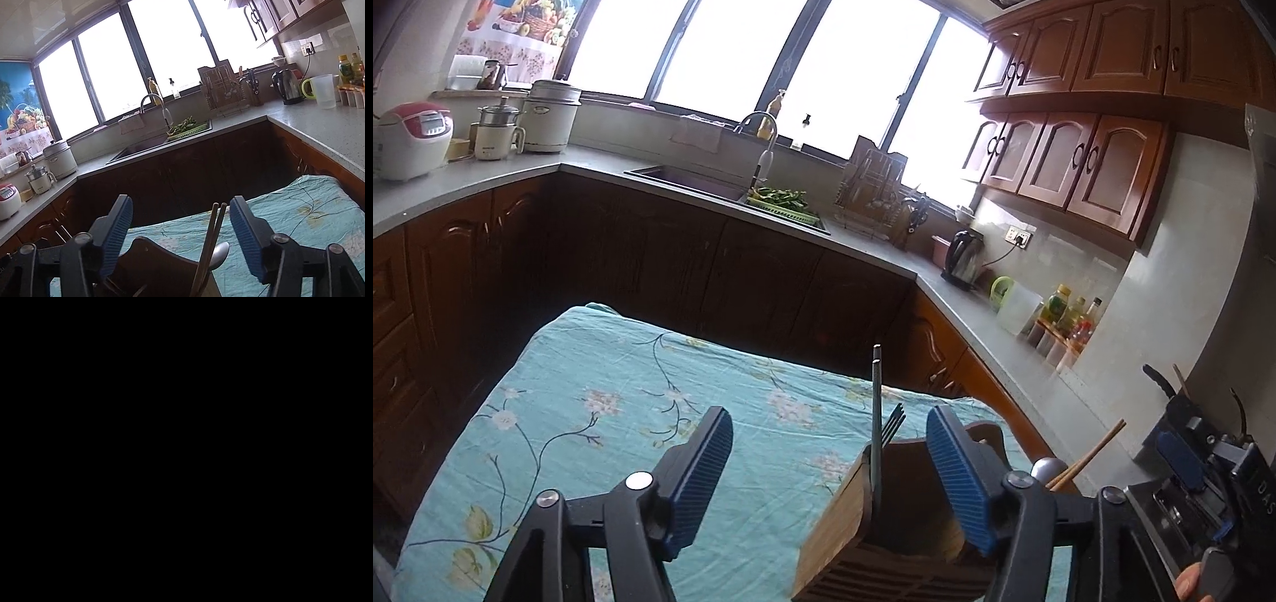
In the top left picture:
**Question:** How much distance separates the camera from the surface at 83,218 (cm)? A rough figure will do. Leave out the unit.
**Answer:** 125

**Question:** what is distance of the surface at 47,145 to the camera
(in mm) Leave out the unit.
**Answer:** 1775

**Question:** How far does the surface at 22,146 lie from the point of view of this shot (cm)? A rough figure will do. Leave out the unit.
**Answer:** 146

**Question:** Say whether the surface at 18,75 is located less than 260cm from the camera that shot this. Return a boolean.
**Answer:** True

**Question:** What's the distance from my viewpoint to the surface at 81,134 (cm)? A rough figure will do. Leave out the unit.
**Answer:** 186

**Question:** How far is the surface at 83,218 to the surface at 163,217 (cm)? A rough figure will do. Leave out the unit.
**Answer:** 58

